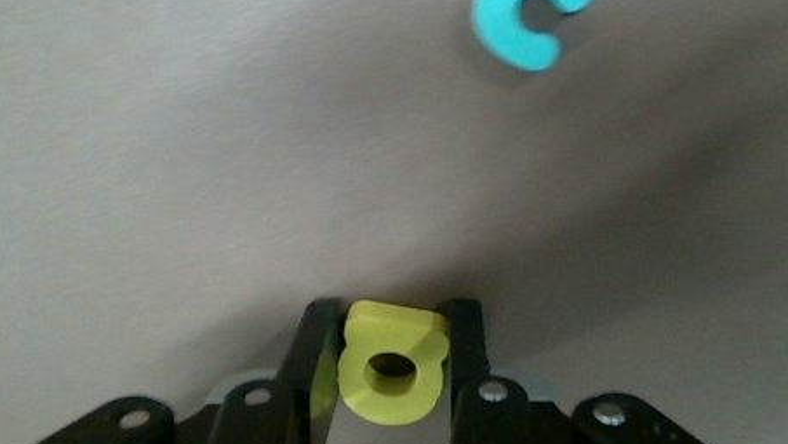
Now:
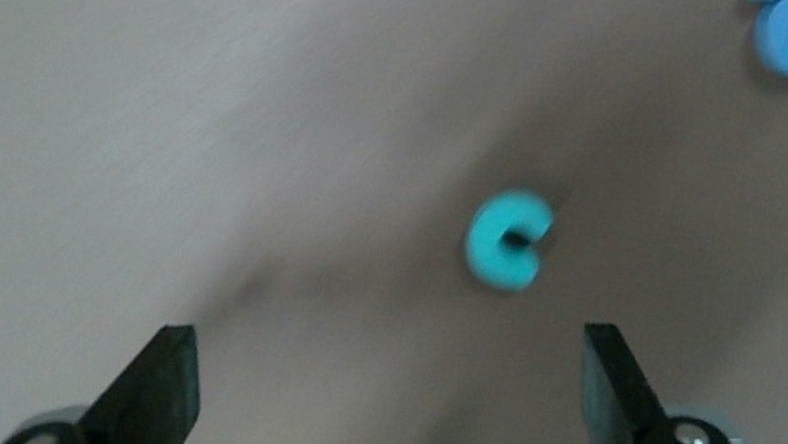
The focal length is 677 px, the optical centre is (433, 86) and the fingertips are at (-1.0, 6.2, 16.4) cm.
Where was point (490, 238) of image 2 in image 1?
out of view
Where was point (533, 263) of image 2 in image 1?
[551, 45]
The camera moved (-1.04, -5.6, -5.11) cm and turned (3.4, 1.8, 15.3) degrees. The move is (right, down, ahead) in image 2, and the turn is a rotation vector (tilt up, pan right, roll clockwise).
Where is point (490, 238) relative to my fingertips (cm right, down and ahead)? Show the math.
Same point in image 1: out of view, so can't triangulate
Depth ≈ 19.2 cm
Right of the camera = (x - centre x) × depth / focal length = (490 - 433) × 19.2 / 677 = 1.6 cm
Down from the camera = (y - centre y) × depth / focal length = (238 - 86) × 19.2 / 677 = 4.3 cm
Offset = (right, down, depth) - fingertips = (1.6, 4.3, 19.2) - (-1.0, 6.2, 16.4) = (2.6, -1.9, 2.8) cm
Is that point where the fingertips would close? no
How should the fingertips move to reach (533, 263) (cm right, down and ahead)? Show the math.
Same point in image 1: (551, 45)
Lens distortion: small
Corrected for the turn = (551, 45) rotated by (-3.4, -1.8, -15.3) degrees = (520, 58)
Shift in y = 58 - 263 = -205 px
Pixels from centre = 58 - 86 = -28 px
Depth = (focal length × move down - pixels from centre × move ahead) / shift = (677 × (-5.6) - (-28) × (-5.11)) / (-205) = (-3791.2 - 143.08) / (-205) = -3934.28 / (-205) = 19.2 cm
Right of the camera = (x - centre x) × depth / focal length = (533 - 433) × 19.2 / 677 = 2.8 cm
Down from the camera = (y - centre y) × depth / focal length = (263 - 86) × 19.2 / 677 = 5.0 cm
Offset = (right, down, depth) - fingertips = (2.8, 5.0, 19.2) - (-1.0, 6.2, 16.4) = (3.8, -1.2, 2.8) cm
Is that point where the fingertips would close? no
